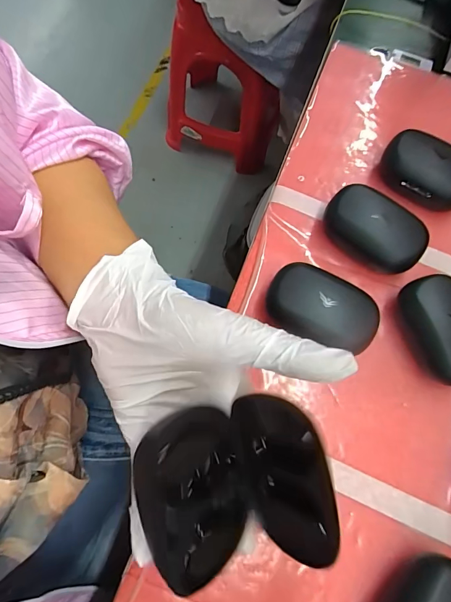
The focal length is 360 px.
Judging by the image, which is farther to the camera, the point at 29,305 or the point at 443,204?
the point at 443,204

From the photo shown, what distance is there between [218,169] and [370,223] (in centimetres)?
107.8

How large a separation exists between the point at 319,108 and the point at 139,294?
31.1cm

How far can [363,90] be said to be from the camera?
38.6 cm

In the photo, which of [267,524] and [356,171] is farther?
[356,171]

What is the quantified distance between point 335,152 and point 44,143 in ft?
0.87

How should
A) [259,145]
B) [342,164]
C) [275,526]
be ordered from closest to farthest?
1. [275,526]
2. [342,164]
3. [259,145]

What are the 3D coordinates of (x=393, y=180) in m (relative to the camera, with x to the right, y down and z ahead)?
(0.154, -0.110, 0.333)

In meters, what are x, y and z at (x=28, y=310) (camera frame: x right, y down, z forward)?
(-0.106, 0.005, 0.195)

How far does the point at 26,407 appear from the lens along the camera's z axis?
0.20 meters

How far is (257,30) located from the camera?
0.79 metres

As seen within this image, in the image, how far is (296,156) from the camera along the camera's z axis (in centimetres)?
35.5

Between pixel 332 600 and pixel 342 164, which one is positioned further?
pixel 342 164

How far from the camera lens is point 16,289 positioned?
0.630 feet

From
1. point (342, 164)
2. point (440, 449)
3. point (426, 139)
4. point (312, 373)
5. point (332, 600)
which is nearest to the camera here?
point (312, 373)

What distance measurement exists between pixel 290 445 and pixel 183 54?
1164 mm

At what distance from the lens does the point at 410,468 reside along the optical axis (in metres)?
0.27

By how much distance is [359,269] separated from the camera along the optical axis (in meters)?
0.32

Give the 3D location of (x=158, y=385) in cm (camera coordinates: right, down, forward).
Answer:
(-3.6, 4.5, 19.3)

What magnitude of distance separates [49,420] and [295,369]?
0.16 meters

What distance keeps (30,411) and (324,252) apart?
25.5 centimetres

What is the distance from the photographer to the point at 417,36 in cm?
44.0

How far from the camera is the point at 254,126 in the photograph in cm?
110.1
